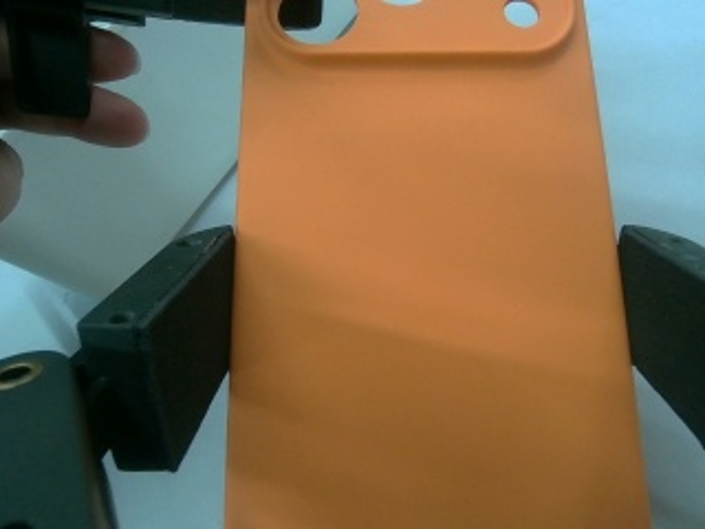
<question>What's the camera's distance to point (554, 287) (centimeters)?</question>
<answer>About 8.0 centimeters</answer>
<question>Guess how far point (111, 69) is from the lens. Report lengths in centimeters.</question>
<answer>About 14.5 centimeters</answer>
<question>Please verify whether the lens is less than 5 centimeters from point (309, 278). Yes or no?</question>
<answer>No</answer>
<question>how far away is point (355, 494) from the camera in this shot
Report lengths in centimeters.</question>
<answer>About 7.8 centimeters</answer>
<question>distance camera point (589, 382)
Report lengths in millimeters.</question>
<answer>About 77 millimeters</answer>
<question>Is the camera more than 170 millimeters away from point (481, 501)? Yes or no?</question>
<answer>No</answer>
